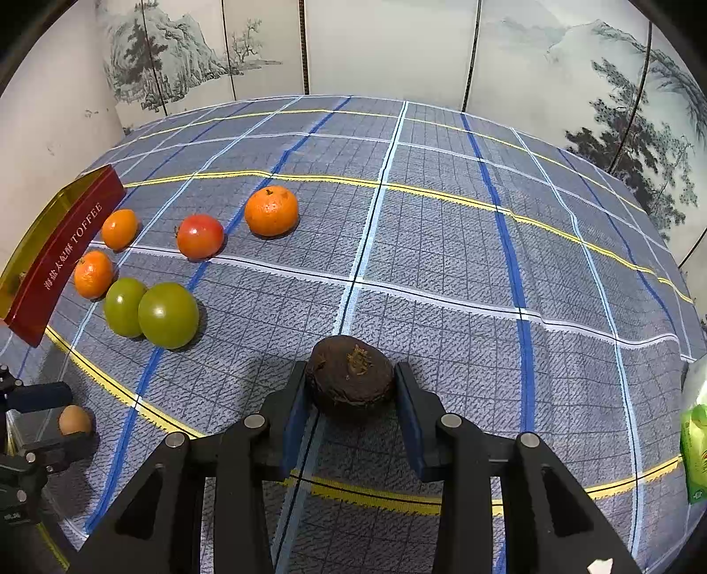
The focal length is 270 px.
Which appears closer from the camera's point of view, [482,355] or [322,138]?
[482,355]

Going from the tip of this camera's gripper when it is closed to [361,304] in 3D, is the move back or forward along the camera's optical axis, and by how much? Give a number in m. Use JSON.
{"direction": "forward", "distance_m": 0.021}

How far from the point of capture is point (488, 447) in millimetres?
67

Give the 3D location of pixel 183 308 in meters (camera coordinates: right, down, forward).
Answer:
(-0.086, 0.004, 0.120)

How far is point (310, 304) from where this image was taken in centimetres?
15.1

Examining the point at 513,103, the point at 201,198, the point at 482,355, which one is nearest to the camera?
the point at 482,355

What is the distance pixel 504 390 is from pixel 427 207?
0.15m

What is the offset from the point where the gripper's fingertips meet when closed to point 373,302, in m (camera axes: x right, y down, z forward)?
(0.011, -0.035, 0.022)

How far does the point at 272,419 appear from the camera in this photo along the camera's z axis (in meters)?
0.08

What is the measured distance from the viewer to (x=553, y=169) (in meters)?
0.28

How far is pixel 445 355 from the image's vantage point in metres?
0.13

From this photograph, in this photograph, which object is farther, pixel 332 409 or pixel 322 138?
pixel 322 138

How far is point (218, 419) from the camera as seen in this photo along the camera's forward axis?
0.11 metres

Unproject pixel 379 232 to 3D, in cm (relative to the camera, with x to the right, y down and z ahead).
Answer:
(1.9, -4.7, 18.5)

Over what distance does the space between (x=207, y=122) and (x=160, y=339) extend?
47.2 cm

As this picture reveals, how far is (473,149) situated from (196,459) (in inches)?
15.12

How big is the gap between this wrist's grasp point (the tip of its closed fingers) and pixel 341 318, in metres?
0.03

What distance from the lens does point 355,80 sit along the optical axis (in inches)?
24.67

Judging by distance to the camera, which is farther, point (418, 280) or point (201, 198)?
point (201, 198)

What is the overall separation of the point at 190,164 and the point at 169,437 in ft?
1.09

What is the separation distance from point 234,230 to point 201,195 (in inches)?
3.28

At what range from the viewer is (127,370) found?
0.402ft

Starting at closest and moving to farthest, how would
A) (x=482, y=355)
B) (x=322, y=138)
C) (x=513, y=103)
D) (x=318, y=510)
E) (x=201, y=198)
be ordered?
(x=318, y=510), (x=482, y=355), (x=201, y=198), (x=322, y=138), (x=513, y=103)

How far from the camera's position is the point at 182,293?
123 mm

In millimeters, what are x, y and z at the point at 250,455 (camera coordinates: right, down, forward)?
(-28, 43, 63)

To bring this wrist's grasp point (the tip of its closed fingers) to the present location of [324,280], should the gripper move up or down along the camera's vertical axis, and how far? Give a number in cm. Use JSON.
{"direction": "up", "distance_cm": 4.8}

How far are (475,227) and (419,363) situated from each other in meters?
0.12
